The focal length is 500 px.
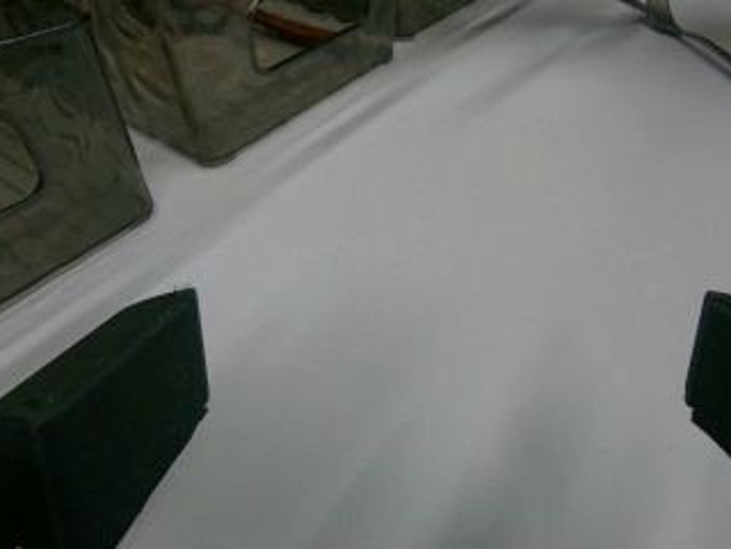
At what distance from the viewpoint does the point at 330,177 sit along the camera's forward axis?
227 mm

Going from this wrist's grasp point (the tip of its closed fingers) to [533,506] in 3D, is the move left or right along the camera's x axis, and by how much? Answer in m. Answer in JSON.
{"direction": "right", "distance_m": 0.026}

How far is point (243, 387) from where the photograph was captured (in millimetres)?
154

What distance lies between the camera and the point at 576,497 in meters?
0.128

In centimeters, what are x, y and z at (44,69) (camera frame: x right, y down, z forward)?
(-9.5, -6.1, 15.2)

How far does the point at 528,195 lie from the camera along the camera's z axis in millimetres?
216

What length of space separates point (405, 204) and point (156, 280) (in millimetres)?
102

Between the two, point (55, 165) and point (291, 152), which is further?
point (291, 152)

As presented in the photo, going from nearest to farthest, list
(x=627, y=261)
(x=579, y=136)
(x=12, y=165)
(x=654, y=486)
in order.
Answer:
(x=654, y=486), (x=627, y=261), (x=12, y=165), (x=579, y=136)

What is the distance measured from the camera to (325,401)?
0.150 m

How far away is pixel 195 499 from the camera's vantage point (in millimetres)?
131

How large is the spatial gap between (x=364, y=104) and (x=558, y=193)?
117 millimetres

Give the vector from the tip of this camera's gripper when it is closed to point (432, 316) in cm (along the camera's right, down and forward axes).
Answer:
(0.5, 0.8, 6.0)

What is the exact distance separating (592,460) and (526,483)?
0.021 m

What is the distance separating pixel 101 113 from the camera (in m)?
0.172

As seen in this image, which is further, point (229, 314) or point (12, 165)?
point (12, 165)

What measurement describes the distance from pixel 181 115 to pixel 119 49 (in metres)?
0.036

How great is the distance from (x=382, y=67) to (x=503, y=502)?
255 millimetres

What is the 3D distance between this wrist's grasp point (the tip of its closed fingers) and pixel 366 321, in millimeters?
62

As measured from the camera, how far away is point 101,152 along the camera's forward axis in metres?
0.178

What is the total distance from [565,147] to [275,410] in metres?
0.190

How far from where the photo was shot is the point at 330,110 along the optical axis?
265 mm

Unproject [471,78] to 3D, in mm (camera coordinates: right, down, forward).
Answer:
(64, -117, 292)

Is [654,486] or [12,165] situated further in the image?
[12,165]

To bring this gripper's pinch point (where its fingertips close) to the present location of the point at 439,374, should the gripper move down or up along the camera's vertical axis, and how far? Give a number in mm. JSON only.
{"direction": "down", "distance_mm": 25}

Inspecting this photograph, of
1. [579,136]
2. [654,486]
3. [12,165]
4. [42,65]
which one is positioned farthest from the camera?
[579,136]

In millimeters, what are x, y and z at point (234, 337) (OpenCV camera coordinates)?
(-43, 21, 167)
